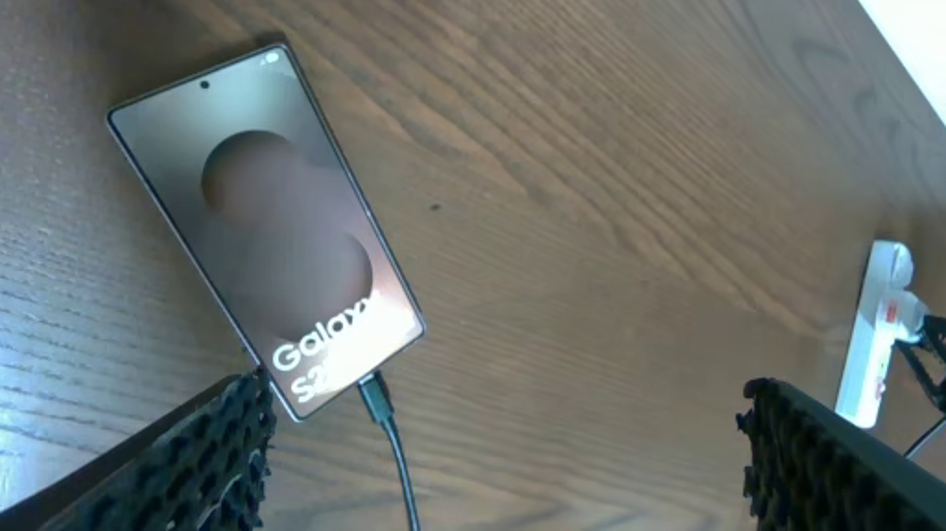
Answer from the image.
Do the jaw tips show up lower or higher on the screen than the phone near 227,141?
In the shot, the jaw tips appear lower than the phone near 227,141.

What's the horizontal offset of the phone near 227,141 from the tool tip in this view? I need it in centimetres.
Just about 12.6 cm to the left.

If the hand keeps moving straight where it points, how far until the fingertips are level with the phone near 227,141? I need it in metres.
0.169 m ahead.

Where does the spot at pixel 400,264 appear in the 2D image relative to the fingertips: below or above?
In the 2D image, the spot at pixel 400,264 is above the fingertips.

